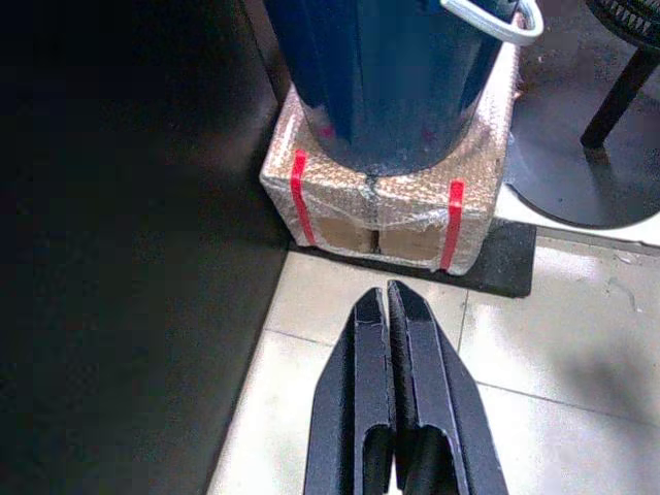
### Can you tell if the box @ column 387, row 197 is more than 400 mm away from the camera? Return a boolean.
true

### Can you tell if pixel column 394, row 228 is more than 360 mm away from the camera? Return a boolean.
true

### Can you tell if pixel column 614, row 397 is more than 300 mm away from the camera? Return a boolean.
true

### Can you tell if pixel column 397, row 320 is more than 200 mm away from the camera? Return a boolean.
false

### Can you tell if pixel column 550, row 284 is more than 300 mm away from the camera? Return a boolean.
true

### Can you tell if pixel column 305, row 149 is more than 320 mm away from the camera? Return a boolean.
true

